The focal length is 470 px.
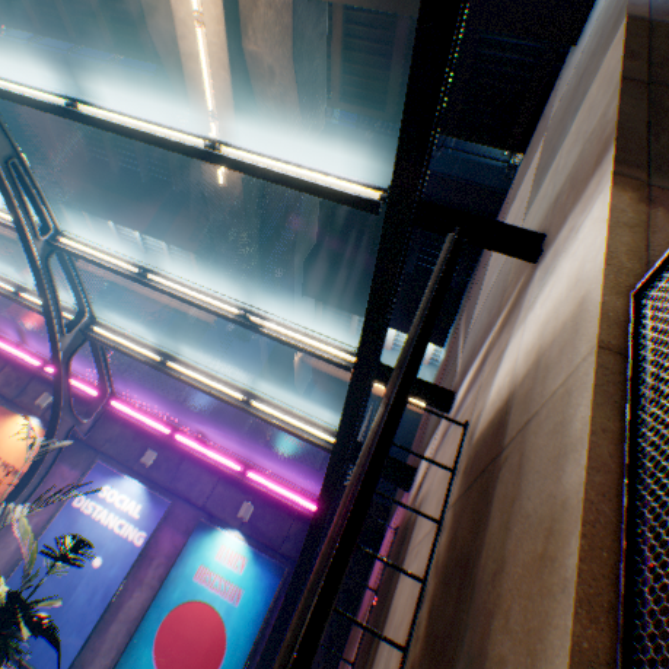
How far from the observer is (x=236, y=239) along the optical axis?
15895 mm

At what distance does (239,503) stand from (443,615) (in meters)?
10.8

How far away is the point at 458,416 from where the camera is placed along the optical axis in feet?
21.4

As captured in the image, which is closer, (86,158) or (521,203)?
(521,203)

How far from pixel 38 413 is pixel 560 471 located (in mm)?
15952

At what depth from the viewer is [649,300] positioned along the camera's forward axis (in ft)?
7.90

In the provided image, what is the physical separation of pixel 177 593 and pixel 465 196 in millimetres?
13905

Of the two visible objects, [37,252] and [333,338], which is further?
[333,338]

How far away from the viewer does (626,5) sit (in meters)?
5.01

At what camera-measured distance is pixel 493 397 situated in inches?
180

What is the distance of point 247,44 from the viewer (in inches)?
421

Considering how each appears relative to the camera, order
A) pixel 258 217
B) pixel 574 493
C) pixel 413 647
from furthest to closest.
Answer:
pixel 258 217 > pixel 413 647 > pixel 574 493

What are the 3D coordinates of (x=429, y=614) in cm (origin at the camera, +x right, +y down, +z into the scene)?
(71, 215, 402)

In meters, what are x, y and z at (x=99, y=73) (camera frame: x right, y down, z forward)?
(-10.30, -11.45, 18.40)

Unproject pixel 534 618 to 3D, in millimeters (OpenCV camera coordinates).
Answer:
(775, 1105, 2077)

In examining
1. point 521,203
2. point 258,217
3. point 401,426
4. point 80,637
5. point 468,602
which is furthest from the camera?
point 401,426

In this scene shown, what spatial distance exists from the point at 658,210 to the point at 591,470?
1907mm

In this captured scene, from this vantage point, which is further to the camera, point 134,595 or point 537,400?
point 134,595

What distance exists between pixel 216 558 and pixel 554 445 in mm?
12012

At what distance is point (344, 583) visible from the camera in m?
12.6

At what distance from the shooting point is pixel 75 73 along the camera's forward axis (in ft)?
60.1

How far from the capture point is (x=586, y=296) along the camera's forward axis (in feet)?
9.30

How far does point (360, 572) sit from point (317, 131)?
1239 cm
